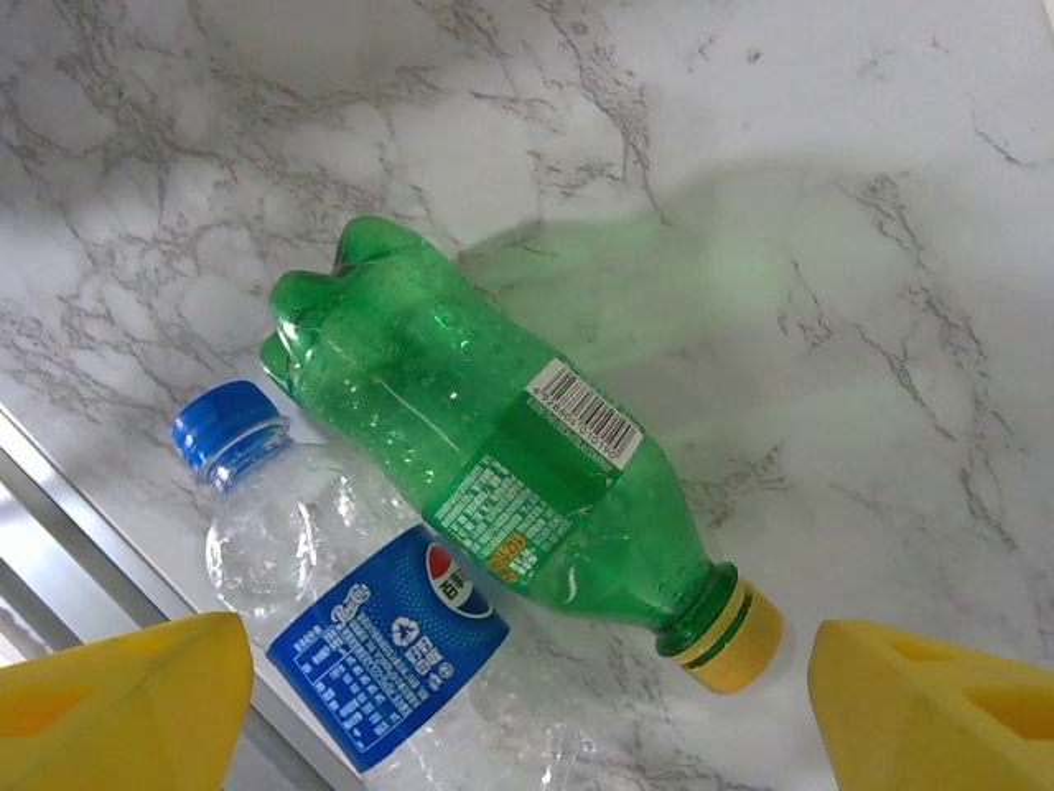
1. I want to know how far the green bottle at (494, 462) is from the camera. Give it in inches. Tell me briefly.
The depth of the green bottle at (494, 462) is 6.2 inches.
2. narrower than 3 inches, the green bottle at (494, 462)? Reply YES or NO.
YES
3. how long the green bottle at (494, 462) is, in inches? Tell me briefly.
At full length, the green bottle at (494, 462) measures close to 5.8 inches.
